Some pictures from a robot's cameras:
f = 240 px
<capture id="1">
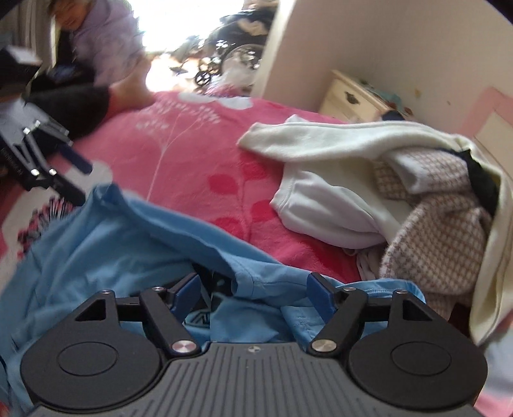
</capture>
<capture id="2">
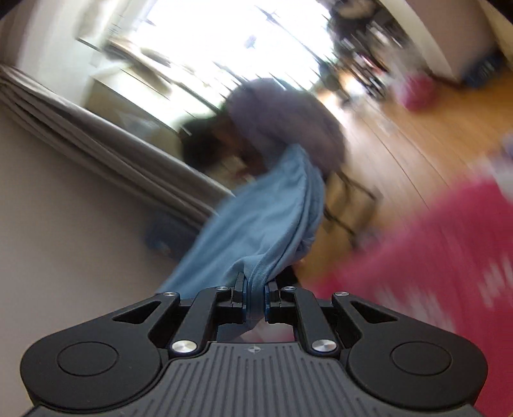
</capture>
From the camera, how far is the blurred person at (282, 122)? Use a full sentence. The depth of the blurred person at (282, 122) is 648 mm.
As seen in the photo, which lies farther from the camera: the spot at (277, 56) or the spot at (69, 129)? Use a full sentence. Looking at the spot at (277, 56) and the spot at (69, 129), the one further back is the spot at (277, 56).
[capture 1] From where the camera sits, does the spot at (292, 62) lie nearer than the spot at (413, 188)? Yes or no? No.
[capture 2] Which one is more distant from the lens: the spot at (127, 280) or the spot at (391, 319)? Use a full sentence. Checking the spot at (127, 280) against the spot at (391, 319), the farther from the camera turns out to be the spot at (127, 280).
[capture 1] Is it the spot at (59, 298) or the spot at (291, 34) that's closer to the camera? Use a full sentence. Depth-wise, of the spot at (59, 298) and the spot at (291, 34), the nearer is the spot at (59, 298).
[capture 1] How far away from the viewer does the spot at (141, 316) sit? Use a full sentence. As far as I can tell, the spot at (141, 316) is 81 mm from the camera.
